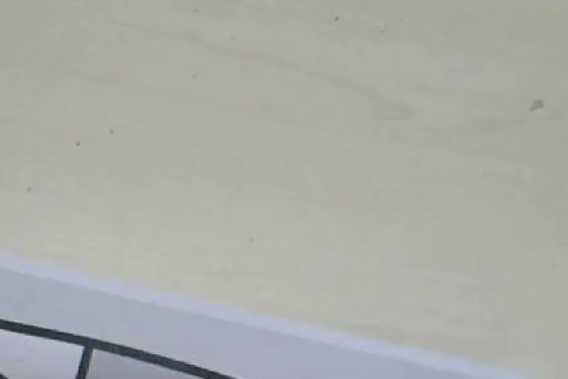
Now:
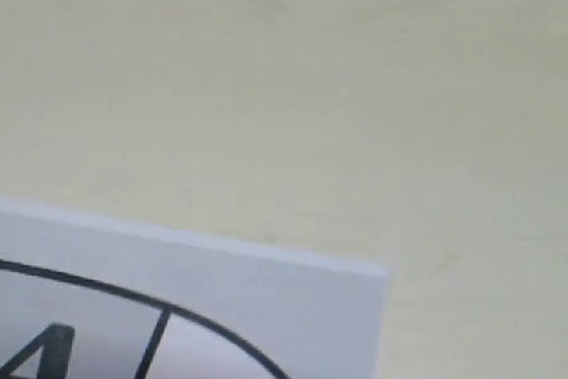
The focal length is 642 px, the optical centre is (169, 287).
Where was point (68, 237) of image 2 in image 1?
[190, 325]
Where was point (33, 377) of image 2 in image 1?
out of view
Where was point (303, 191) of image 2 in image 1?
[433, 292]
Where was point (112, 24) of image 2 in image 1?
[239, 108]
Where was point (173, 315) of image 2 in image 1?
out of view
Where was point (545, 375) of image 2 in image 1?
out of view
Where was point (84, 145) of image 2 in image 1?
[207, 231]
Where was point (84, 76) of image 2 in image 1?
[209, 159]
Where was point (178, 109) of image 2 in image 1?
[304, 198]
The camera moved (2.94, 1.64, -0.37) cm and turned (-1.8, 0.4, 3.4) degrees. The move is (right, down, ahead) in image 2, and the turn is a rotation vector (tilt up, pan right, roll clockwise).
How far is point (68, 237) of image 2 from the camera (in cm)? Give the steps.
Match in image 1: (190, 325)
Lens distortion: small
With the camera's turn undone = (190, 325) rotated by (1.8, -0.4, -3.4) degrees = (187, 304)
Disparity in x = 187 - 68 = 119 px
Pixels from centre = 187 - 169 = 18 px
Depth = (focal length * move right - pixels from centre * move ahead) / disparity = (642 * 2.94 - 18 * (-0.37)) / 119 = (1887.48 - (-6.66)) / 119 = 1894.14 / 119 = 15.9 cm
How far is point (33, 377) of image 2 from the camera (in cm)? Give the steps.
Match in image 1: out of view, so can't triangulate
Estimated depth ≈ 15.2 cm
